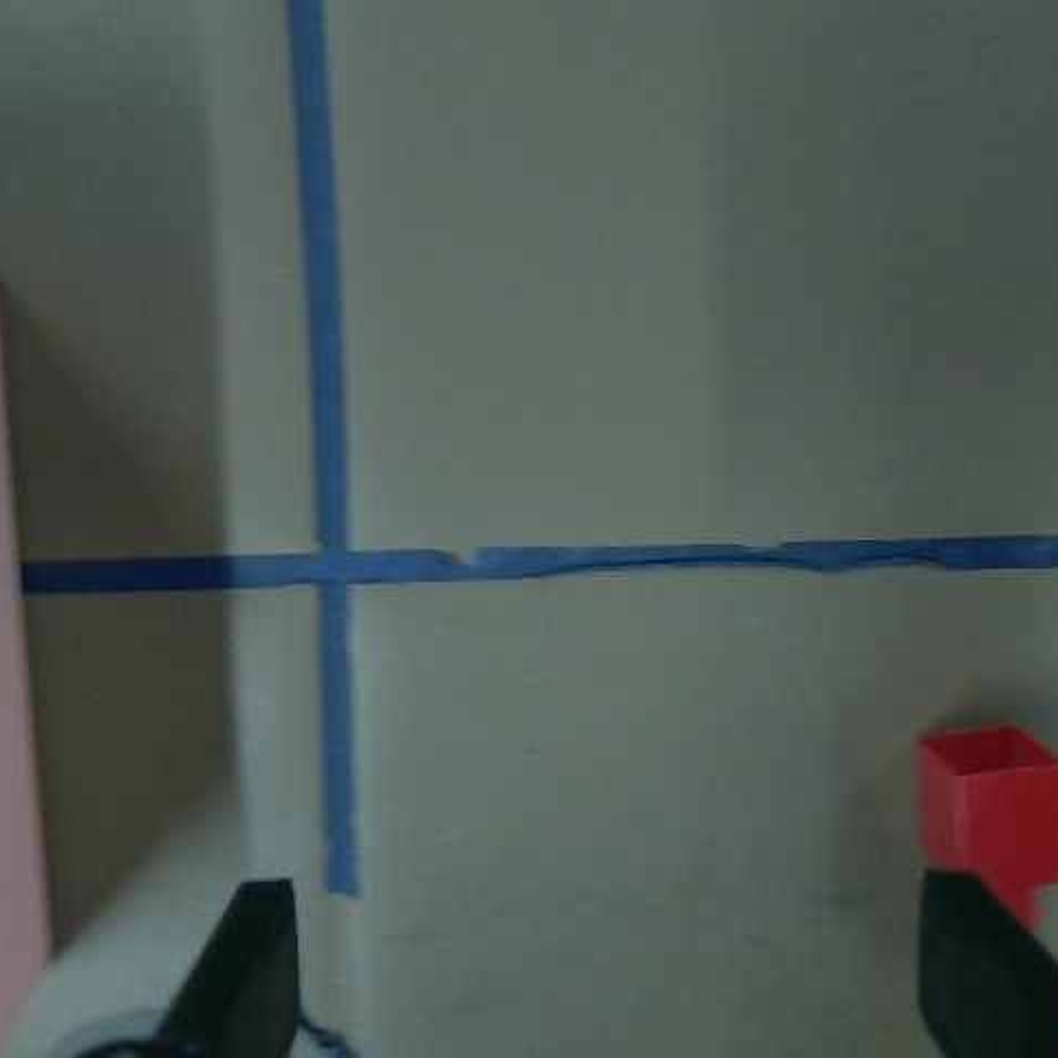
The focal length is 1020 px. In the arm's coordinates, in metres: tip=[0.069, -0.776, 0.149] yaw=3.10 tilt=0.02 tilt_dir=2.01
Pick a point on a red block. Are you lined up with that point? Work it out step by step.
Red block: at (990, 781)
Where the gripper would land: (564, 670)
Offset right in the image ≈ 0.117 m
Offset up in the image ≈ -0.026 m
Image right, in the arm's axes = (cos(yaw), sin(yaw)) = (cos(3.10), sin(3.10)) = (-0.999, 0.042)
Image up, in the arm's axes = (-sin(yaw), cos(yaw)) = (-0.042, -0.999)
Move = offset right × image right + offset up × image up = 0.117 × (-0.999, 0.042) + (-0.026) × (-0.042, -0.999) = (-0.116, 0.031) m
New position = tip + move = (0.069, -0.776) + (-0.116, 0.031) = (-0.047, -0.745) m
Distance to move = √((-0.116)² + 0.031²) = 0.120 m
Lined up (within 0.02 m)? 0.120 ≥ 0.02, so no
